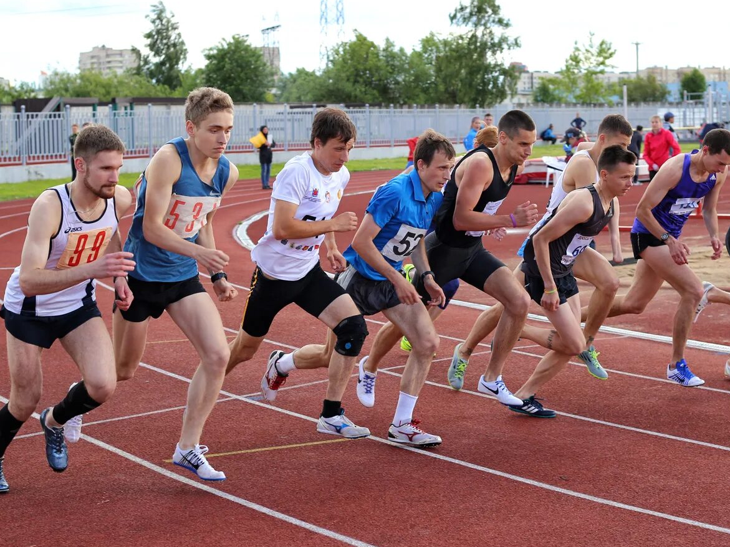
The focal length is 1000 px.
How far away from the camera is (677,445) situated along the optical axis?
608 cm

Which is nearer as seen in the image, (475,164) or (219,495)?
(219,495)

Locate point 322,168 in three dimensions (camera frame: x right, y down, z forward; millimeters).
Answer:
(-249, -616, 5866)

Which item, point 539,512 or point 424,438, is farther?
point 424,438

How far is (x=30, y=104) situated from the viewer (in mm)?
40960

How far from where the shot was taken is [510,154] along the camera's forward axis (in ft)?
21.3

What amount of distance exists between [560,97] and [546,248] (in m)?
64.9

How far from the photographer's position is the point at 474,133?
20530mm

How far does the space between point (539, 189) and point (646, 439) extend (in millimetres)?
21203

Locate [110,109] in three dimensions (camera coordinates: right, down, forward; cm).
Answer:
(-872, -561, 3409)

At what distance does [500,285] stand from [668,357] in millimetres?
2647

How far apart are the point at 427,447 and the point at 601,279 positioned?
7.23 ft

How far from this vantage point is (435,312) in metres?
7.88

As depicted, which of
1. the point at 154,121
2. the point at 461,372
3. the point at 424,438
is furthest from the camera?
the point at 154,121

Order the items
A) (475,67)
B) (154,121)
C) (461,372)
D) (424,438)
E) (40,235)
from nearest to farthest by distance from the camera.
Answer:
(40,235) → (424,438) → (461,372) → (154,121) → (475,67)

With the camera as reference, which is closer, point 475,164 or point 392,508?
point 392,508

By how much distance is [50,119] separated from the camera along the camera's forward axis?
31.7 meters

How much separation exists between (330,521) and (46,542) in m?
1.31

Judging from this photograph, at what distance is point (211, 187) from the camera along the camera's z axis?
17.8 feet

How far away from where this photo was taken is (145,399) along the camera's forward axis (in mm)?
7119

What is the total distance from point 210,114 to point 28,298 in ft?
4.32

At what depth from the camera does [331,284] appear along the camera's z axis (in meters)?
5.97

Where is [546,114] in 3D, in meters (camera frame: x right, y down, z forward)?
(8.92, -7.84, 49.49)
